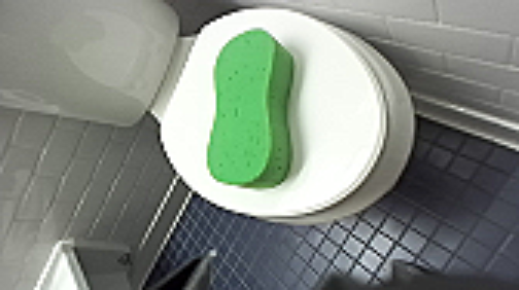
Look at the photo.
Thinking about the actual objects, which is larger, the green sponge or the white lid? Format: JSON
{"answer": "white lid"}

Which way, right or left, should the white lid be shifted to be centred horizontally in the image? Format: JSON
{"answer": "left"}

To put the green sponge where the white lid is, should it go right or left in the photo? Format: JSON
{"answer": "right"}

